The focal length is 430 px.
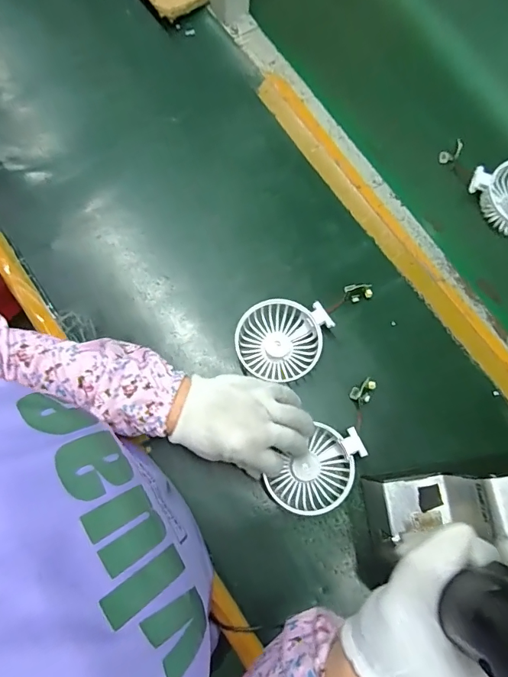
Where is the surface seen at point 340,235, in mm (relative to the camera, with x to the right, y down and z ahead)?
(102, -116, 515)

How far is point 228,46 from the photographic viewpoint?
1.916ft

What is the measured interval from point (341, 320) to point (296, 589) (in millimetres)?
285

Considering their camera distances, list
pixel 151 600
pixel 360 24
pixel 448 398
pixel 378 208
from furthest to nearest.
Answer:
pixel 360 24 > pixel 378 208 > pixel 448 398 > pixel 151 600

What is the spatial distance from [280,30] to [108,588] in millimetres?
711

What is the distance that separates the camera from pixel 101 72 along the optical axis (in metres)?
0.568

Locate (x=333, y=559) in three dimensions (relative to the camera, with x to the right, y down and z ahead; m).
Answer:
(0.081, 0.225, 0.411)

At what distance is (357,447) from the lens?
1.362 ft

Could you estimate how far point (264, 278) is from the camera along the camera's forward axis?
50.0cm

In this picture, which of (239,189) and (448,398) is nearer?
(448,398)

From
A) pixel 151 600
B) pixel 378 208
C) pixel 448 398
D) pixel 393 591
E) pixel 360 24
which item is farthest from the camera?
pixel 360 24

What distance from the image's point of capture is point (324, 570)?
40.9 centimetres

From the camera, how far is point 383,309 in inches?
19.19

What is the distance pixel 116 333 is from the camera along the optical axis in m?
0.477

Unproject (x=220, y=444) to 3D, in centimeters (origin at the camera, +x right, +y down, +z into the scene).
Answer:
(-2.9, 9.6, 36.6)

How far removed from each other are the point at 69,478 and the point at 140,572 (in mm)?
72

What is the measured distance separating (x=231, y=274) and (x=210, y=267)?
0.025m

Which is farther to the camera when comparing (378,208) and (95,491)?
(378,208)

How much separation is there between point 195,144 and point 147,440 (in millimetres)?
360

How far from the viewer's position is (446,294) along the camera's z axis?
49.2 cm

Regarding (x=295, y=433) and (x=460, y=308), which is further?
(x=460, y=308)

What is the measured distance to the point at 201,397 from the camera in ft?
1.258

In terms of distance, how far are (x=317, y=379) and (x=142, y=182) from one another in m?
0.313
